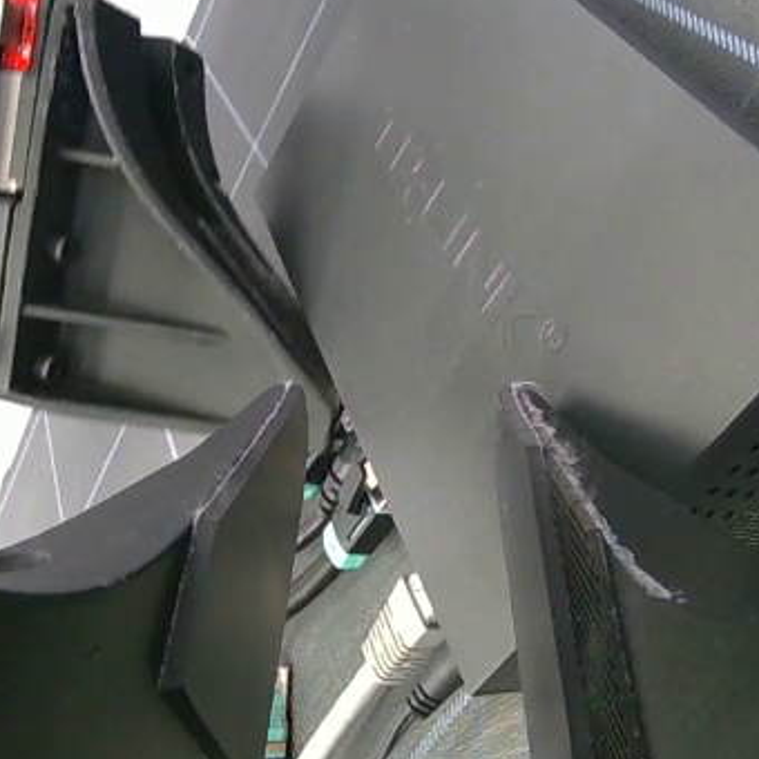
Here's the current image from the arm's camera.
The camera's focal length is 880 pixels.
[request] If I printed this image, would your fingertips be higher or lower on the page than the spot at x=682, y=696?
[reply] Higher.
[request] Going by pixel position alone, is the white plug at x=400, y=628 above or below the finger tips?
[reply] Below.
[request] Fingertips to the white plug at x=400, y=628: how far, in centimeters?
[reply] 5.7 centimetres.
